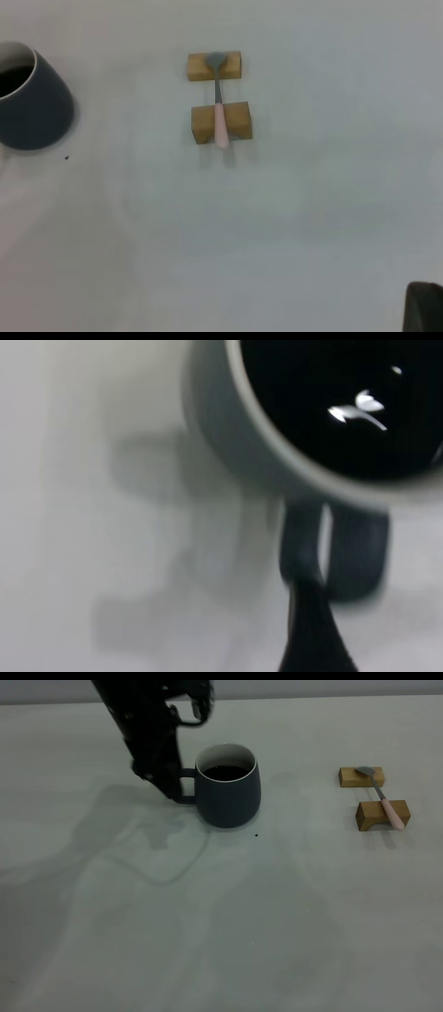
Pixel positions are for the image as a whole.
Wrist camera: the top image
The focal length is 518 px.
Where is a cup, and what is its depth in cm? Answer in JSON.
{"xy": [30, 103], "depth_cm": 54.0}
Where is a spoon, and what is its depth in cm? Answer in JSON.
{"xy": [219, 112], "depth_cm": 55.3}
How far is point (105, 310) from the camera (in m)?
0.49
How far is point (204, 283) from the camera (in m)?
0.49
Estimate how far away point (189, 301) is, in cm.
48.6
